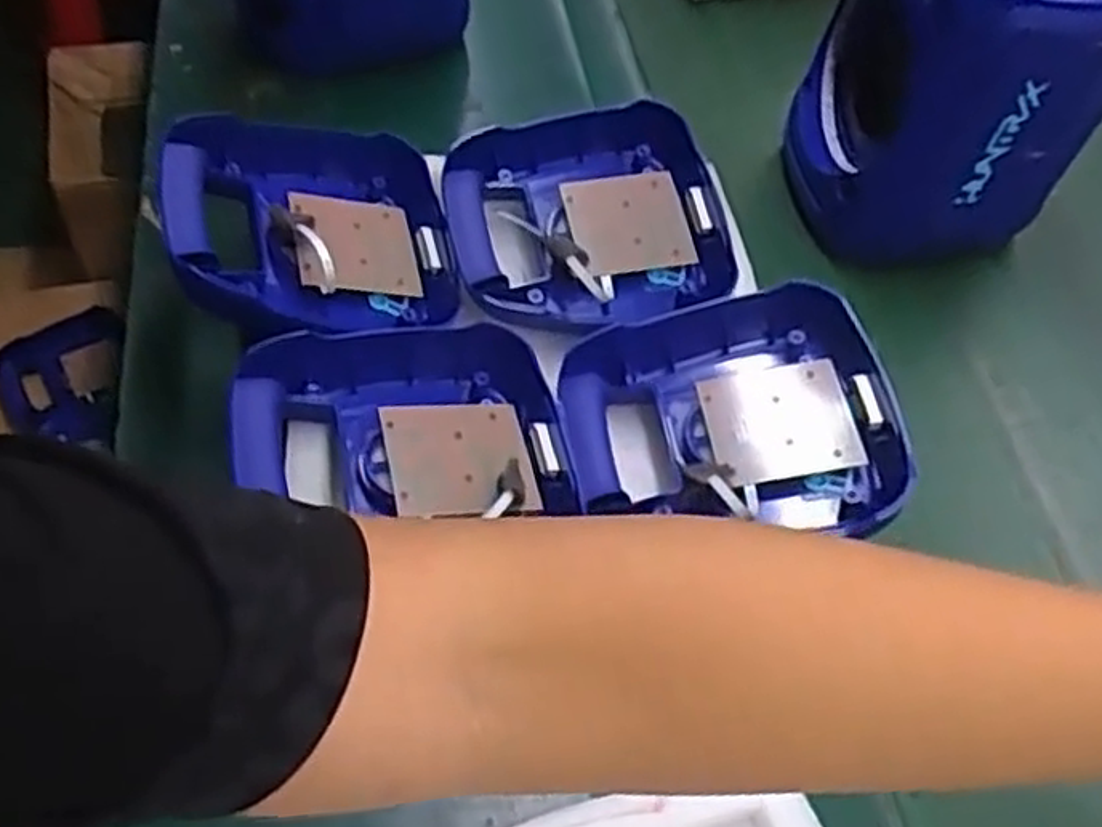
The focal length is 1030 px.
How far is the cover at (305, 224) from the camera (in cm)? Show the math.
Edge pixels: (159, 224), (445, 224)
Physical size ≈ 17.5 cm
Size in the image = 445 − 159 = 286 px
Depth = focal length × physical size ÷ size in the image = 1030 × 17.5 ÷ 286 = 63.0 cm
